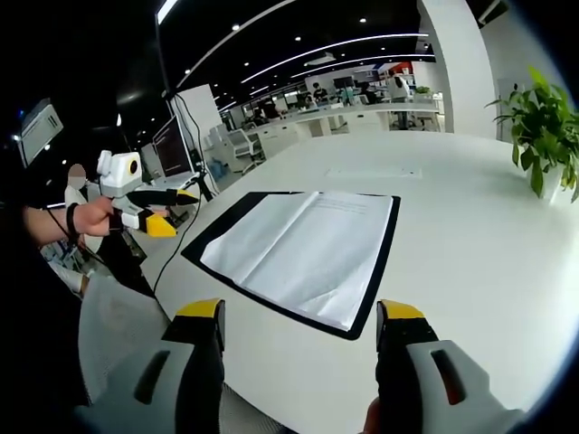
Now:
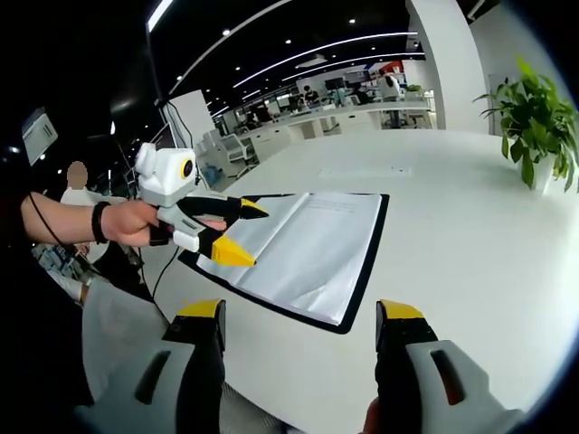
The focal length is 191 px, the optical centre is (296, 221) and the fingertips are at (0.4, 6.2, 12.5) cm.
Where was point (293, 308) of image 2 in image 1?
[301, 312]
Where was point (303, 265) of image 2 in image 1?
[312, 266]
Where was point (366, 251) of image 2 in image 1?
[378, 254]
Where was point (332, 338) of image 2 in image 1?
[340, 344]
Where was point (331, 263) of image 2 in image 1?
[342, 266]
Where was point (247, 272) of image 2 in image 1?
[253, 272]
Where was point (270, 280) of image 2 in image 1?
[277, 282]
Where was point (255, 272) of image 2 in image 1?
[261, 272]
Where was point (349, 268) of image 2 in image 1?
[360, 272]
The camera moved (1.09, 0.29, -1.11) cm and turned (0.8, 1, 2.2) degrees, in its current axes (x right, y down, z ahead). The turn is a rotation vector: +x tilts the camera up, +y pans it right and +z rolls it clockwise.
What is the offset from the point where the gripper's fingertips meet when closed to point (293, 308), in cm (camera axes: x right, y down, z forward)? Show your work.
Same point in image 1: (301, 312)
Lens distortion: small
Corrected for the turn = (301, 312) rotated by (-0.8, -1, -2.2) degrees = (301, 315)
Parallax in x = 301 - 293 = 8 px, too small to triangulate
Depth ~ 23.6 cm
Right of the camera ~ -0.5 cm
Down from the camera ~ 11.7 cm
Offset = (right, down, depth) - fingertips = (-0.5, 11.7, 23.6) - (0.4, 6.2, 12.5) = (-0.9, 5.5, 11.1) cm
Between the fingers? no
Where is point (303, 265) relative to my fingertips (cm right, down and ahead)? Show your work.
Same point in image 1: (312, 266)
Lens distortion: small
Corrected for the turn = (312, 266) rotated by (-0.8, -1, -2.2) degrees = (310, 268)
Parallax in x = 310 - 303 = 7 px, too small to triangulate
Depth ~ 29.4 cm
Right of the camera = (x - centre x) * depth / focal length = (303 - 296) * 29.4 / 191 = 1.1 cm
Down from the camera = (y - centre y) * depth / focal length = (265 - 221) * 29.4 / 191 = 6.8 cm
Offset = (right, down, depth) - fingertips = (1.1, 6.8, 29.4) - (0.4, 6.2, 12.5) = (0.7, 0.6, 16.9) cm
Between the fingers? no
